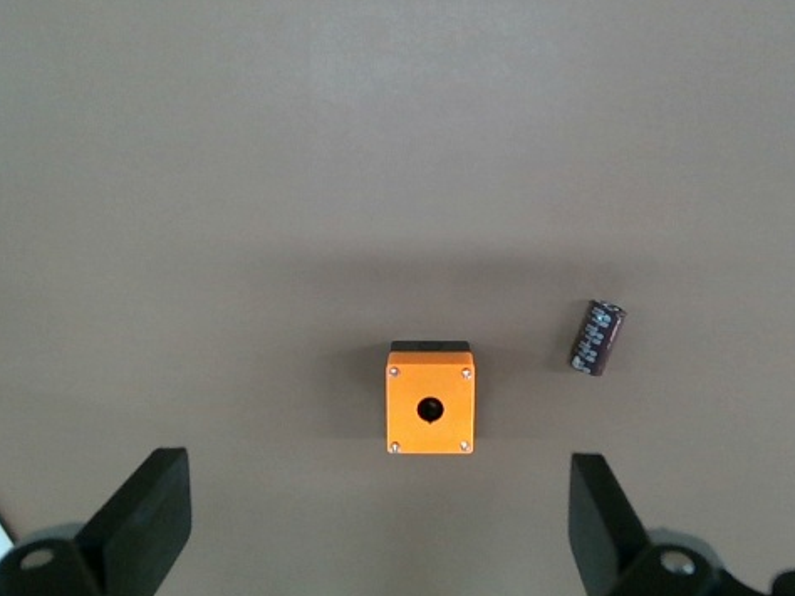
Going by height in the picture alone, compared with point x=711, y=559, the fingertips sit higher.
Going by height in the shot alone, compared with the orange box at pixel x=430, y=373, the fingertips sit lower.
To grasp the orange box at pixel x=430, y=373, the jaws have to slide right.
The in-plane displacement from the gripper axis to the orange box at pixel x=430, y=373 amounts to 0.6 in to the right and 3.9 in down.
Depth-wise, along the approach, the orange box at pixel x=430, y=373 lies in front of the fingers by 14.2 in.
